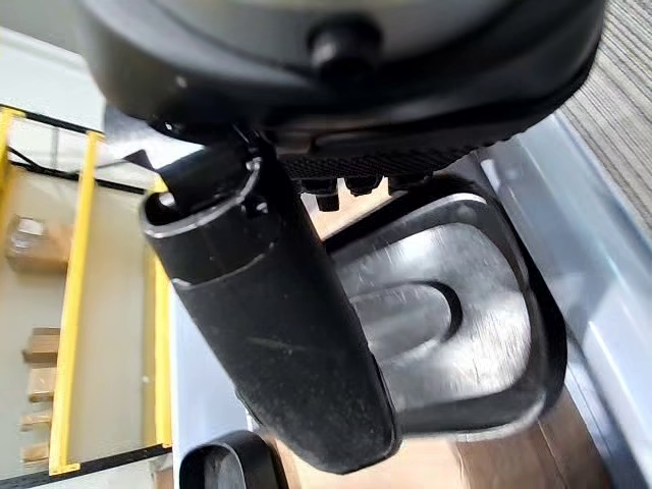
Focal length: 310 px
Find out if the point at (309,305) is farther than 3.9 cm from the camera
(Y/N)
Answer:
Y
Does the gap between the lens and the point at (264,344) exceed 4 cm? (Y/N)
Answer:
Y
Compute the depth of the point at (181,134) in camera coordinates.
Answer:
The depth of the point at (181,134) is 6.2 cm.
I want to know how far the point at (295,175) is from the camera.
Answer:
The camera sees the point at (295,175) at a depth of 8.5 cm.
